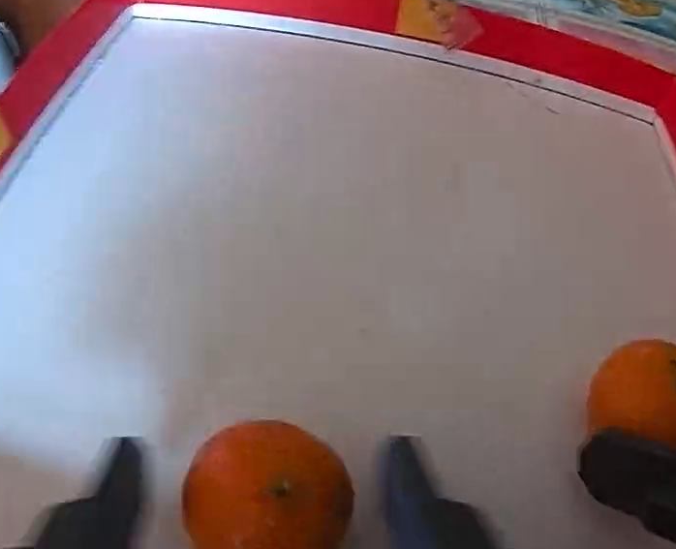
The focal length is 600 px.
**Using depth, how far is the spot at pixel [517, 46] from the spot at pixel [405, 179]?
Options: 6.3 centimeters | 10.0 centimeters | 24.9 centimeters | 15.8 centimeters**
10.0 centimeters

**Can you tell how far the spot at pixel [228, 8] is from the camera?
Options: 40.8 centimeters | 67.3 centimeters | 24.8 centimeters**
24.8 centimeters

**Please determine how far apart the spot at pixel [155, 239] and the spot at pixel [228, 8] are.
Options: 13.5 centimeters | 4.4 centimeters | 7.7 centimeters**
13.5 centimeters

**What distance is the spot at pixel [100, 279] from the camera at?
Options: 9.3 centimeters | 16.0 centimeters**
16.0 centimeters

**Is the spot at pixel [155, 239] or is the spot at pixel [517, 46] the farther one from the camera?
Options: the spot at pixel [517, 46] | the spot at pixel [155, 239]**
the spot at pixel [517, 46]

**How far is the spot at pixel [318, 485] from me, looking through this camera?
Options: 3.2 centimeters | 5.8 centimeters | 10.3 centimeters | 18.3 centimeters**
10.3 centimeters

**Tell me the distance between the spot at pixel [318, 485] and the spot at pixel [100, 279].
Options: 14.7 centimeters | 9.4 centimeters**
9.4 centimeters

